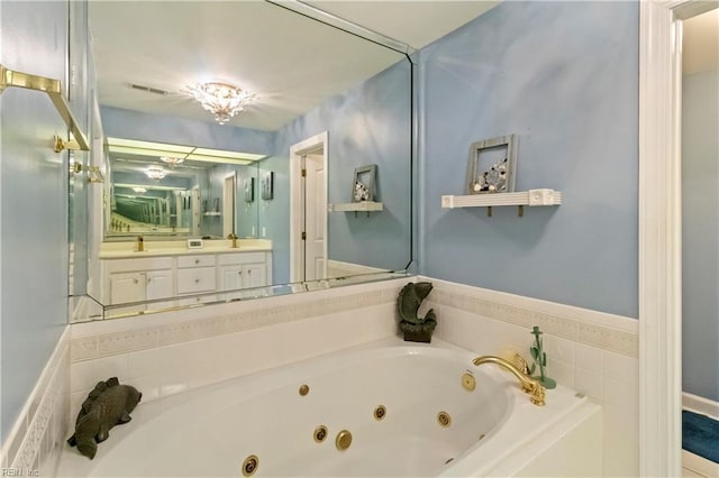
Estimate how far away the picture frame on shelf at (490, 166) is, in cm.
167.9
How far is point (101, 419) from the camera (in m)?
1.096
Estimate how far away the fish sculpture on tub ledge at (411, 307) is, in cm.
196.7
